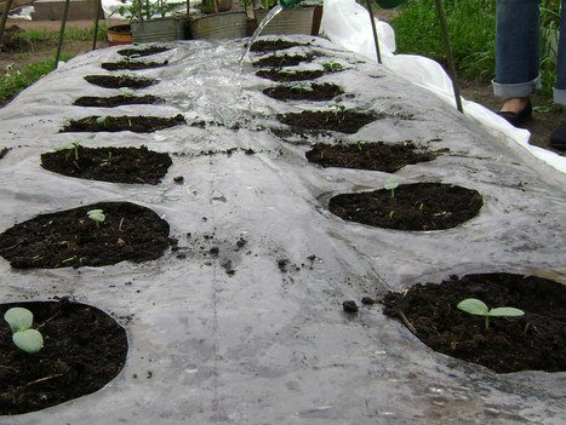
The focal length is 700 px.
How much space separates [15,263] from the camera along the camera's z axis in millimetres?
1641

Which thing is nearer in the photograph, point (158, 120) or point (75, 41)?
point (158, 120)

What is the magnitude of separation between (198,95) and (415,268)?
193 cm

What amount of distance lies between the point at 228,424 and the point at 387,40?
4.57 metres

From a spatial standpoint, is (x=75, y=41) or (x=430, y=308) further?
(x=75, y=41)

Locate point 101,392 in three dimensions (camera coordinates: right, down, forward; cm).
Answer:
(-31, 31, 118)

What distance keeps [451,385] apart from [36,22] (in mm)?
8663

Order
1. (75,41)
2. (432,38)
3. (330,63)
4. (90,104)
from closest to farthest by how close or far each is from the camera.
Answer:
(90,104) → (330,63) → (432,38) → (75,41)

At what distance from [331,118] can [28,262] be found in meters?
1.66

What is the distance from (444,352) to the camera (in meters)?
1.34

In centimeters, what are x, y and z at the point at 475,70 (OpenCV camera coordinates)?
(144, -106, 531)

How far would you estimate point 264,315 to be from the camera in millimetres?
1404

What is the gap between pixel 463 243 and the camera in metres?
1.78

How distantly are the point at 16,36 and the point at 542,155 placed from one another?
19.0ft

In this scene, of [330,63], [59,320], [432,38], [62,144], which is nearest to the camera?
[59,320]

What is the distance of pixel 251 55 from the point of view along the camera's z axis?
429 cm

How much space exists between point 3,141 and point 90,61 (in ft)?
5.54

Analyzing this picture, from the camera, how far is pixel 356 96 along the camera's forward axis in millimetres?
3288

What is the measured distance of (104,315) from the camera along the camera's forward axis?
1.45 m

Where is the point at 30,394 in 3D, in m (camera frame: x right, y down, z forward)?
(-0.44, 0.31, 1.18)

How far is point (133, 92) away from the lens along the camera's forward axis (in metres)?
3.39

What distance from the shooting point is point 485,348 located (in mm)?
1358

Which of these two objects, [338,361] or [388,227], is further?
[388,227]
